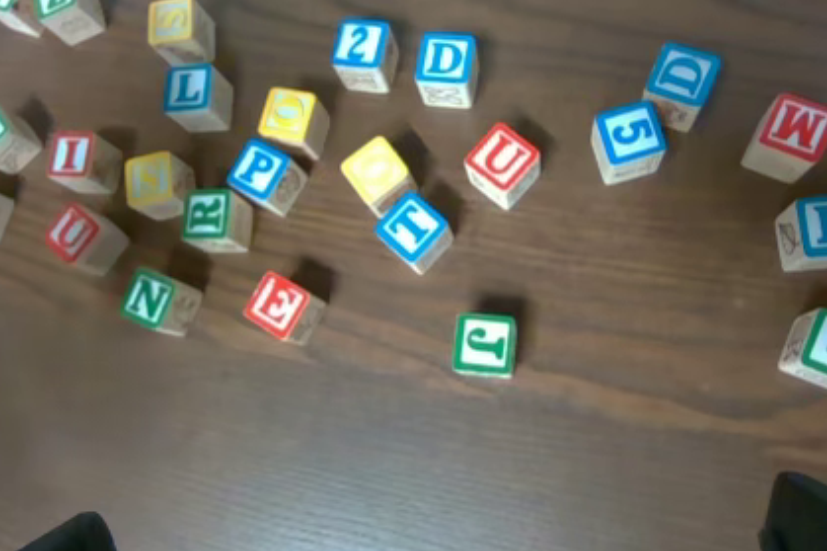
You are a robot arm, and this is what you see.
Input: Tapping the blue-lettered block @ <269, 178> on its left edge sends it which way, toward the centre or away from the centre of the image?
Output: toward the centre
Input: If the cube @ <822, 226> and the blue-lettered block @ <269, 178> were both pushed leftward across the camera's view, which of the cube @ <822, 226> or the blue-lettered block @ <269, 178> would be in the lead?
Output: the blue-lettered block
